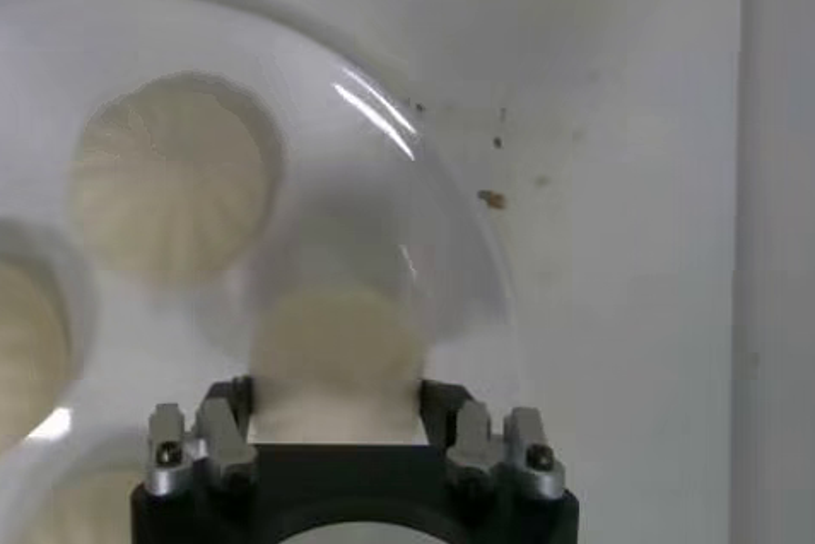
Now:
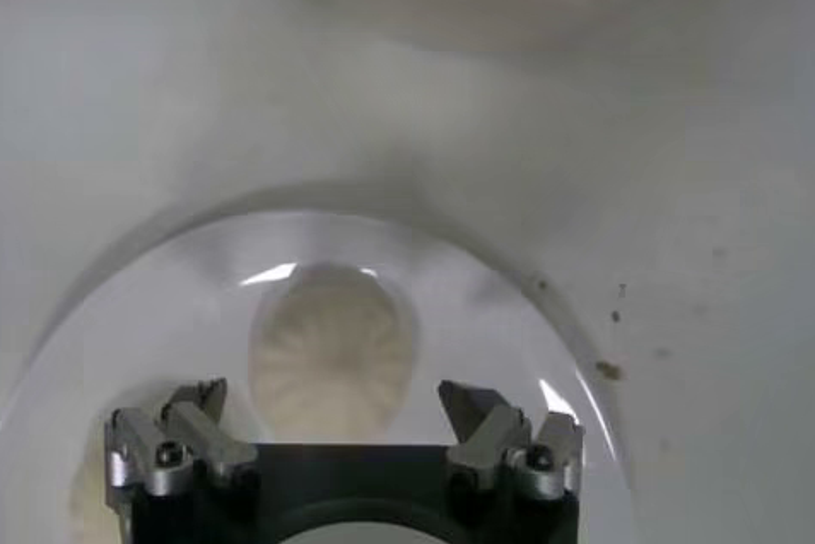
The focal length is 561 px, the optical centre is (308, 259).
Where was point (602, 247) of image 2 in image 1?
[481, 69]
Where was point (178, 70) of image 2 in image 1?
out of view
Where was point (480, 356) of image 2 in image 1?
[354, 181]
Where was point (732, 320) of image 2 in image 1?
[611, 147]
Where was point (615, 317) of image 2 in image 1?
[497, 143]
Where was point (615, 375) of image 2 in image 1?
[499, 204]
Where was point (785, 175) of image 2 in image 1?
[657, 0]
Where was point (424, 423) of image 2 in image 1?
[293, 261]
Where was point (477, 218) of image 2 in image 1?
[346, 33]
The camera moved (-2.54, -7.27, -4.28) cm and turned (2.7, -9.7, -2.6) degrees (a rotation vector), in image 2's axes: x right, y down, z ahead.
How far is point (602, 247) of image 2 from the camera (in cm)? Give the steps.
In image 1: (481, 69)
Lens distortion: small
Corrected for the turn = (481, 69) rotated by (-2.7, 9.7, 2.6) degrees = (597, 96)
Parallax in y = 96 - 247 = -151 px
Pixels from centre = 96 - 259 = -163 px
Depth = (focal length * move down - pixels from centre * move ahead) / parallax = (561 * (-7.27) - (-163) * (-4.28)) / (-151) = (-4078.47 - 697.64) / (-151) = -4776.11 / (-151) = 31.6 cm
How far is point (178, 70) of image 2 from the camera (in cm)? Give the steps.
In image 1: out of view, so can't triangulate
Depth ≈ 31.7 cm
